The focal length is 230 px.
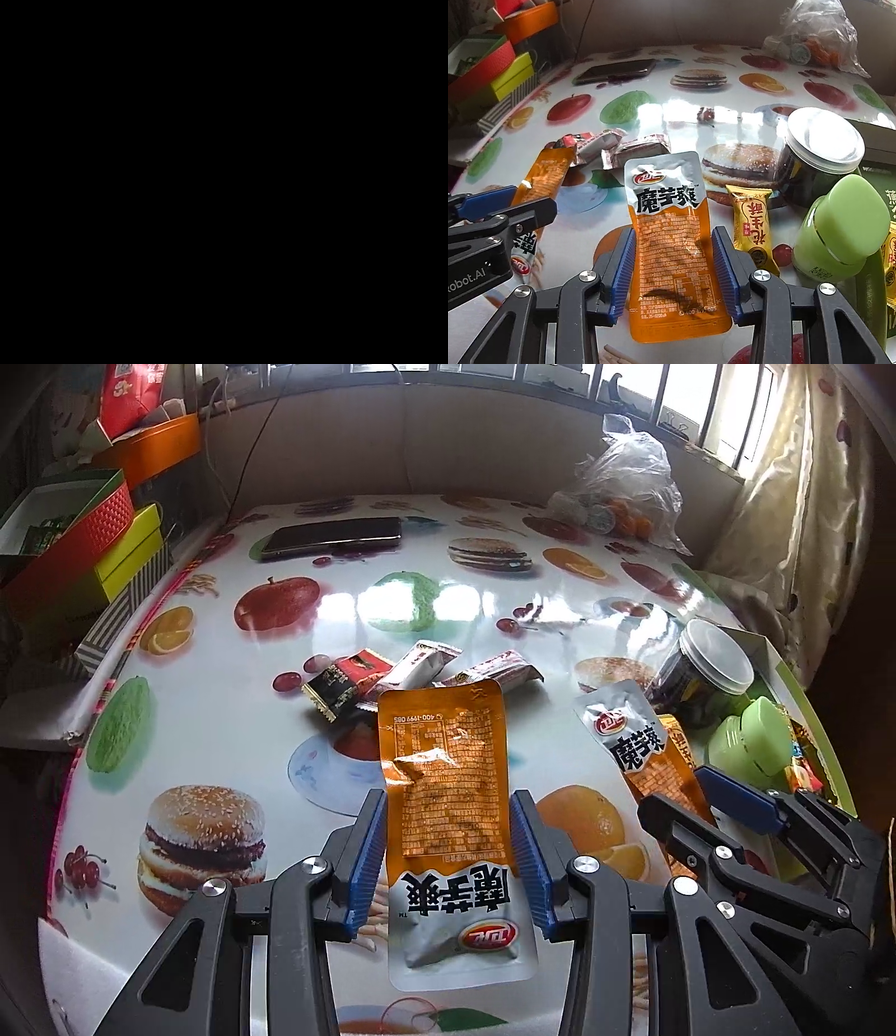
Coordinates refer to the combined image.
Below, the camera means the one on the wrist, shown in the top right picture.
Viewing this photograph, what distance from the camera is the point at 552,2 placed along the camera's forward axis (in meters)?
0.431

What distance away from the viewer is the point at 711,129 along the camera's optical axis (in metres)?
0.252

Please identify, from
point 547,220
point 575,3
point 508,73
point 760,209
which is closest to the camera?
point 547,220

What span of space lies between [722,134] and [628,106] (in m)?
0.147

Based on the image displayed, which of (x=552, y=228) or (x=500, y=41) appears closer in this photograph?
(x=552, y=228)

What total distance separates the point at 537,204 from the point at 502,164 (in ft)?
0.735

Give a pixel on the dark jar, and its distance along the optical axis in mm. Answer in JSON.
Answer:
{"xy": [815, 167], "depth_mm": 134}

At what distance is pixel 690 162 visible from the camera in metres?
0.158

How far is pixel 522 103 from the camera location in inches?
15.74

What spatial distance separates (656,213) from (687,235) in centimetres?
2.4

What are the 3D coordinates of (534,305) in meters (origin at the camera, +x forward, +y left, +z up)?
(0.062, 0.050, -0.045)

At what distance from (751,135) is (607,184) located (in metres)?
0.163

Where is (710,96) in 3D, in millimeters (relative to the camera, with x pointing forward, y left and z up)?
(301, -56, 121)

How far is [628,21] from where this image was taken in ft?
1.626

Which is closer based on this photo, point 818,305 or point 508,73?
point 818,305

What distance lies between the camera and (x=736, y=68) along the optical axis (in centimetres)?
36.4

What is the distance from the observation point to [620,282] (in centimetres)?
8.2

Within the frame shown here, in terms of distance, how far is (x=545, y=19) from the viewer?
43.3 centimetres
